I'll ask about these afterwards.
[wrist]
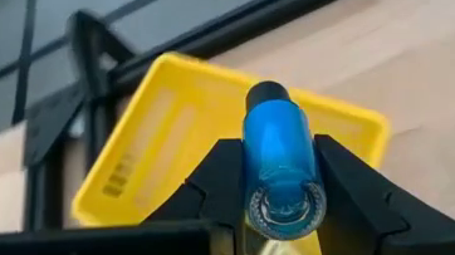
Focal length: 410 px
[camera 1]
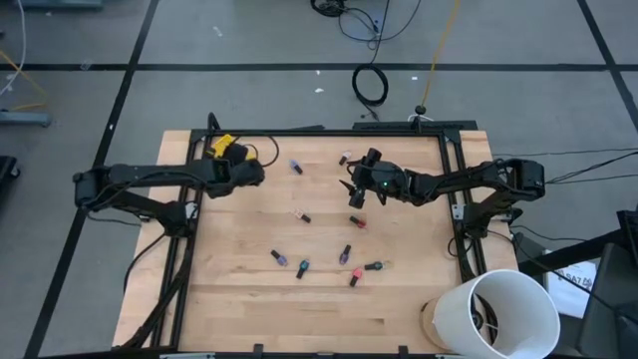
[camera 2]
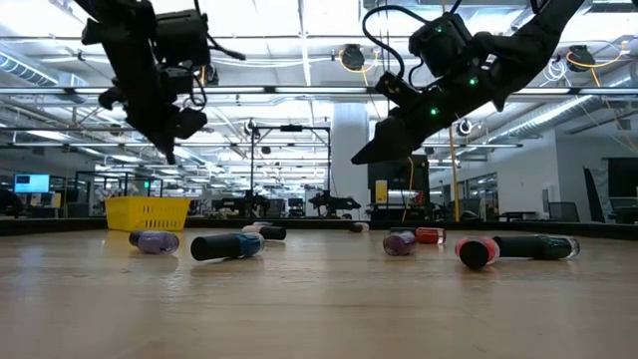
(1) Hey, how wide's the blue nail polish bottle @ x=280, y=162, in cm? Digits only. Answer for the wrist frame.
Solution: 1.5
